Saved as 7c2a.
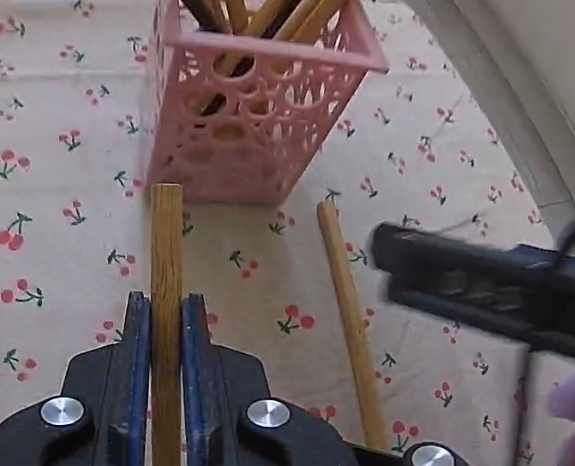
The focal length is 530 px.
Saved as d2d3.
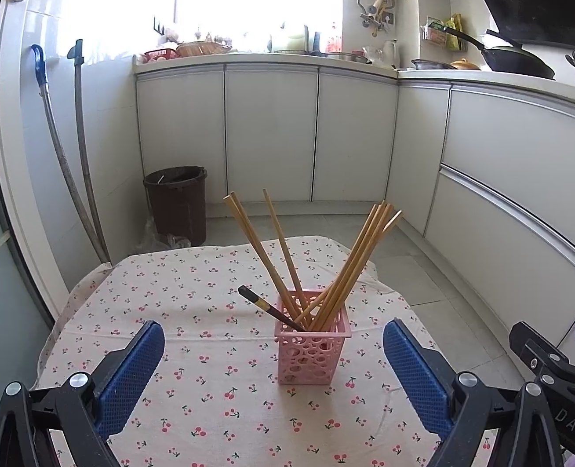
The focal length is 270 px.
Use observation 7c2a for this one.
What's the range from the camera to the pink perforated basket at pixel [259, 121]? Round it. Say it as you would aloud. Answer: Twenty centimetres
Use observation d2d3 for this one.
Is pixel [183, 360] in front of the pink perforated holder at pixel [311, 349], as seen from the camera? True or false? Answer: False
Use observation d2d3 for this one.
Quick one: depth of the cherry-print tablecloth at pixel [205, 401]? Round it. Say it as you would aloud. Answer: Twenty-seven centimetres
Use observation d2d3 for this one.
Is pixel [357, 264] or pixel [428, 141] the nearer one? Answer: Pixel [357, 264]
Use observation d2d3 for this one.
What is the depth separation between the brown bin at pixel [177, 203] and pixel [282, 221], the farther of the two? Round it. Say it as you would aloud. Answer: Thirty-eight centimetres
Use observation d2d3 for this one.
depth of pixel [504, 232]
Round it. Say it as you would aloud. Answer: Sixty-two centimetres
